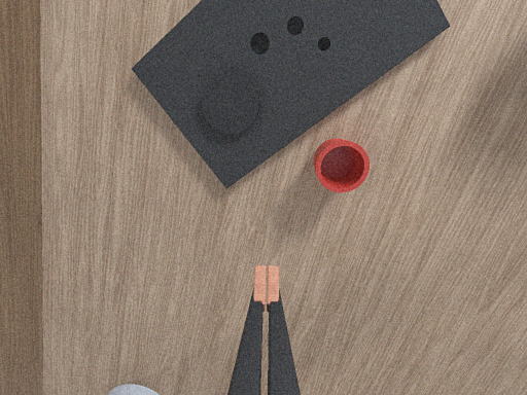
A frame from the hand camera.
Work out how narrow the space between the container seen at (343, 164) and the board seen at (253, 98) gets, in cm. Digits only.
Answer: 1.8
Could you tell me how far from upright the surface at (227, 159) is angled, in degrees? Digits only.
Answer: 90
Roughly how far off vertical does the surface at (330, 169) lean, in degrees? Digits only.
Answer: 89
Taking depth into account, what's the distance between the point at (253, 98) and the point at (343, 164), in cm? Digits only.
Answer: 9.8
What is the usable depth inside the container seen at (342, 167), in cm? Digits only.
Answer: 3.1
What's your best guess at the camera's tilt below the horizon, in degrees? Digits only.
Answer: 72
